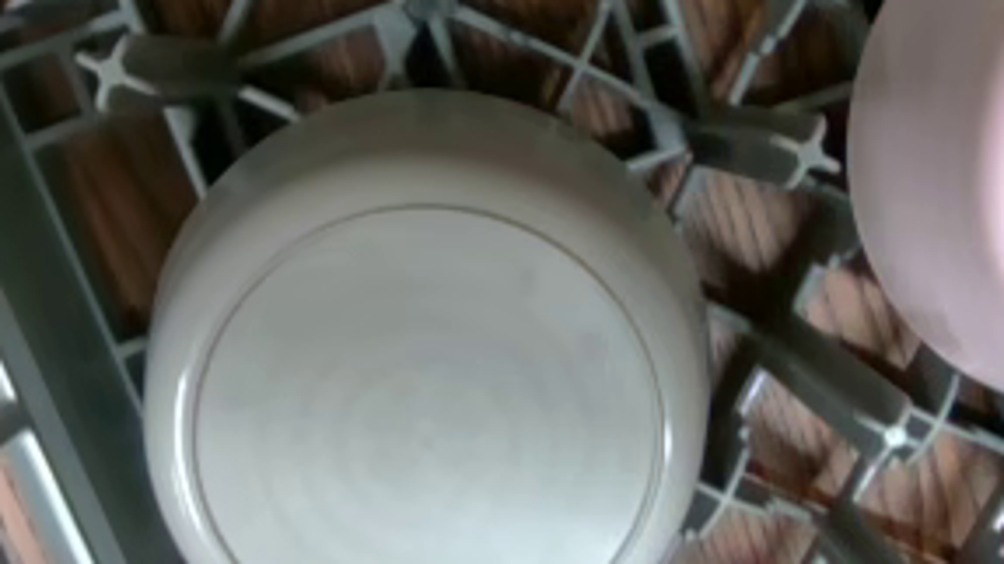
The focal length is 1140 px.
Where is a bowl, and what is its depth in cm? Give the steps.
Location: (421, 404)
Edges: (156, 336), (704, 445)
Span in the image = √((704 − 156)² + (445 − 336)²) = 559 px
Real span ≈ 9.6 cm
Distance = focal length × real span ÷ span in the image = 1140 × 9.6 ÷ 559 = 19.6 cm
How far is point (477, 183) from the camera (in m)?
0.19
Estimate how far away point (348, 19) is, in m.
0.26
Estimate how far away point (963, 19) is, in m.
0.20
